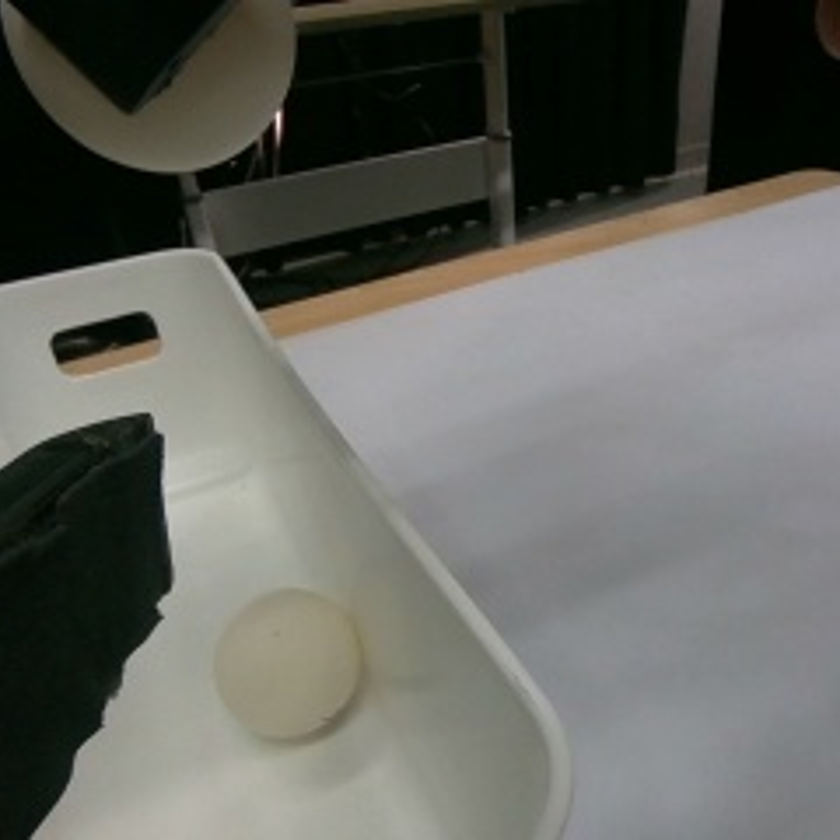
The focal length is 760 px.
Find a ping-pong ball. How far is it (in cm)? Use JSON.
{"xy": [288, 659], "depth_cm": 20.7}
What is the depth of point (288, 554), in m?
0.282
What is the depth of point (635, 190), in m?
2.680
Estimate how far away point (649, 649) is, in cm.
23.8
